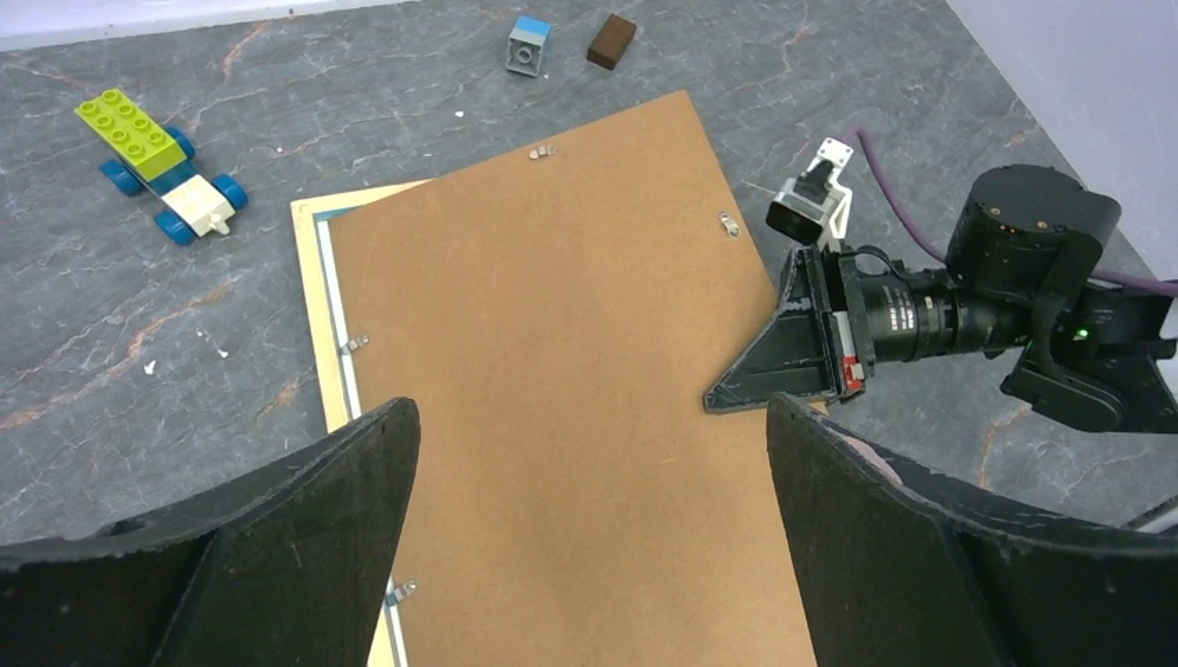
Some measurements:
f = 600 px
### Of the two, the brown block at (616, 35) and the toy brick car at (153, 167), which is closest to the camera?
toy brick car

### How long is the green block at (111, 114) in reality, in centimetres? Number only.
7.0

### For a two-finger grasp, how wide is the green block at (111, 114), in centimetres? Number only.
3.3

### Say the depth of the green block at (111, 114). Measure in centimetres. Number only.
42.0

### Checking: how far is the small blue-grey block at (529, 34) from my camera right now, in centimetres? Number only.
55.9

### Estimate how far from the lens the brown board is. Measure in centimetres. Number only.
43.5

